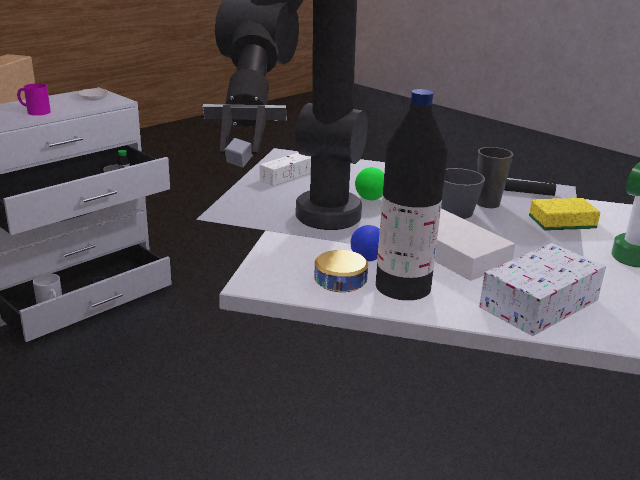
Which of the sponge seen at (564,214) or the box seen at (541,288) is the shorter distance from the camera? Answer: The box.
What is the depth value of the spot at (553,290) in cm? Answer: Approximately 99.3 centimeters.
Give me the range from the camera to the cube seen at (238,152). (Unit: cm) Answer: Approximately 91.7 centimeters.
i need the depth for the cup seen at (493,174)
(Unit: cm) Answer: Approximately 136.9 centimeters.
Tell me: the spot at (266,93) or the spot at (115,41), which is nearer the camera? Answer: The spot at (266,93).
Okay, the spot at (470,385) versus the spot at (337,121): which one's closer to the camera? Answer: The spot at (337,121).
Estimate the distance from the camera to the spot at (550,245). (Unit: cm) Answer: Approximately 112.4 centimeters.
